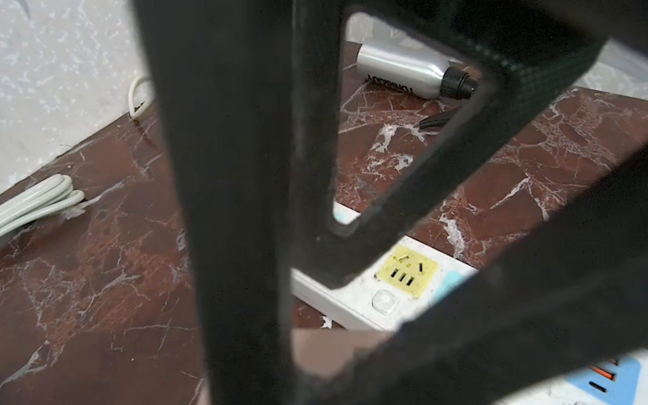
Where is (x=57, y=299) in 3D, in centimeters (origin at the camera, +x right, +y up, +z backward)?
(-22.5, -7.7, -33.9)

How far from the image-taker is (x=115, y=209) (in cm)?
41.3

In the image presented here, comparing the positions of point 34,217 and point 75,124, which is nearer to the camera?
point 34,217

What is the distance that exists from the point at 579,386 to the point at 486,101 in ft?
0.682

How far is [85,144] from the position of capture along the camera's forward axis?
499 mm

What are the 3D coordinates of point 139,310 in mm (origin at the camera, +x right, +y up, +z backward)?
(-148, -82, -324)

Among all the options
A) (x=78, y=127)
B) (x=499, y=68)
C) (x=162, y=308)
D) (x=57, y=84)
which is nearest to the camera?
(x=499, y=68)

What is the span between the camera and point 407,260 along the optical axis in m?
0.294

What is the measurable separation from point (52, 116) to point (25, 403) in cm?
35.0

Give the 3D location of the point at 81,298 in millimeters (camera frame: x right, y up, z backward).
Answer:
(-203, -76, -337)

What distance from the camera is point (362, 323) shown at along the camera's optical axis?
0.876ft

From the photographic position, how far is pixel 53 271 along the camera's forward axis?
1.186ft

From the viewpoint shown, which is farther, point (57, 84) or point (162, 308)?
point (57, 84)

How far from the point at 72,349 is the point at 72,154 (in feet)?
0.874

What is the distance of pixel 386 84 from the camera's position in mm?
518

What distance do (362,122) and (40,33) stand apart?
0.384m

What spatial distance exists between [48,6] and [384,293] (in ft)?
1.611

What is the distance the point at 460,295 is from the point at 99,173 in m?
0.493

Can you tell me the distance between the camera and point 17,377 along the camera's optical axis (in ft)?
0.957

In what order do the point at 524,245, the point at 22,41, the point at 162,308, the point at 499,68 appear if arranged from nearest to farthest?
1. the point at 524,245
2. the point at 499,68
3. the point at 162,308
4. the point at 22,41

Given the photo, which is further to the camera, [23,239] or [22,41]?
[22,41]

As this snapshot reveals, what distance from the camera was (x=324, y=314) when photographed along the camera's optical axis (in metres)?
0.300

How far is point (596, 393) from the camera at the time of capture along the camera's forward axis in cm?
21.9
